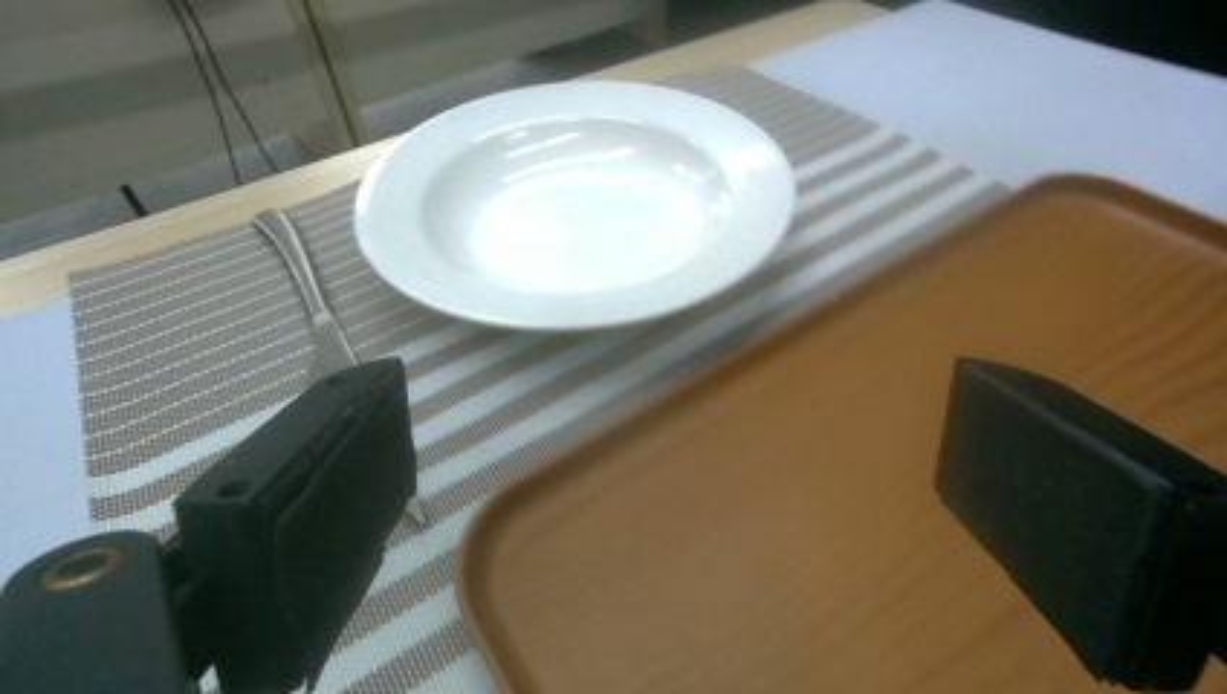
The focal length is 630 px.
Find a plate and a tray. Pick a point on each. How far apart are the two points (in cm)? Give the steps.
Plate: pixel (577, 203), depth ≈ 34.3 cm
Tray: pixel (733, 553), depth ≈ 20.6 cm
Gap in the image plane ≈ 15.8 cm
Depth gap = 34.3 − 20.6 = 13.7 cm
Total distance = √(gap in the image plane² + depth gap²) = √(15.8² + 13.7²) = 20.9 cm
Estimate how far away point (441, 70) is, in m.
1.39
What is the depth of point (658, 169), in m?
0.35
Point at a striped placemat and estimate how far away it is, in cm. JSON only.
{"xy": [192, 351], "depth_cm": 28.2}
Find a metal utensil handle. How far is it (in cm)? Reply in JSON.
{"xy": [273, 224], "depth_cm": 34.0}
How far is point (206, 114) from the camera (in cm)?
114.0
